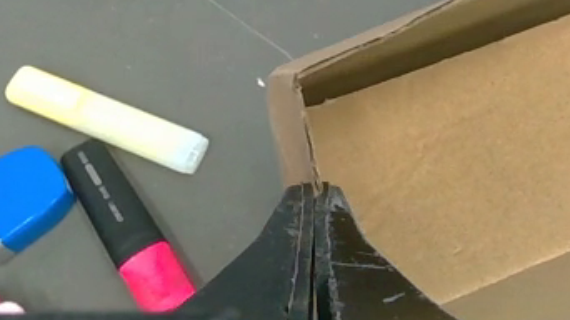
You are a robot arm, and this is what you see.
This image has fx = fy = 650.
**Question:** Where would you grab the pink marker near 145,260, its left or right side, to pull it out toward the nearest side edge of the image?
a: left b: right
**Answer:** a: left

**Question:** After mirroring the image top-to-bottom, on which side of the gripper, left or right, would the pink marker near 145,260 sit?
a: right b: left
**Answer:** b: left

